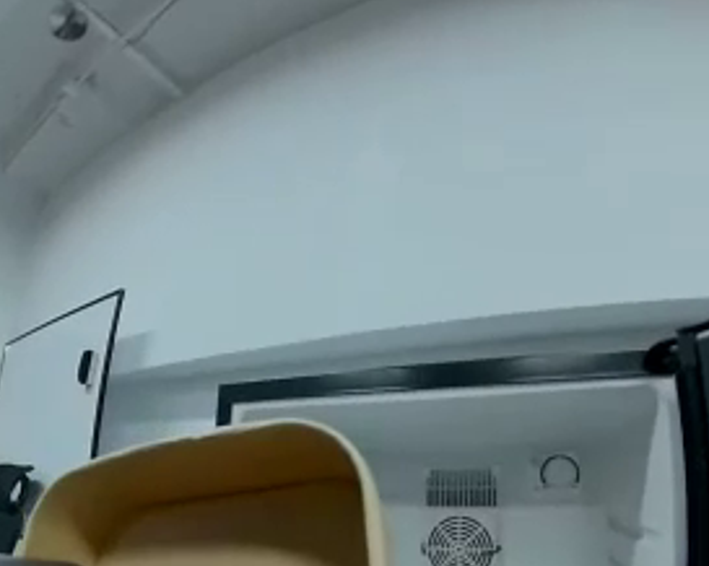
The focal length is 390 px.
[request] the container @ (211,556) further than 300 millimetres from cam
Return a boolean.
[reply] False
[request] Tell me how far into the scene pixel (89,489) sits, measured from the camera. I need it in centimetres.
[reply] 14.0 centimetres.
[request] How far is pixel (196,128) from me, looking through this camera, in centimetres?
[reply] The camera is 188.2 centimetres from pixel (196,128).
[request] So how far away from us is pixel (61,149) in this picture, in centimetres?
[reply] Estimated at 247.9 centimetres.
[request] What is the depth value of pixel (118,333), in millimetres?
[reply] Its depth is about 1440 millimetres.
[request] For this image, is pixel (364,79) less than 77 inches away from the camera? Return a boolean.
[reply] True
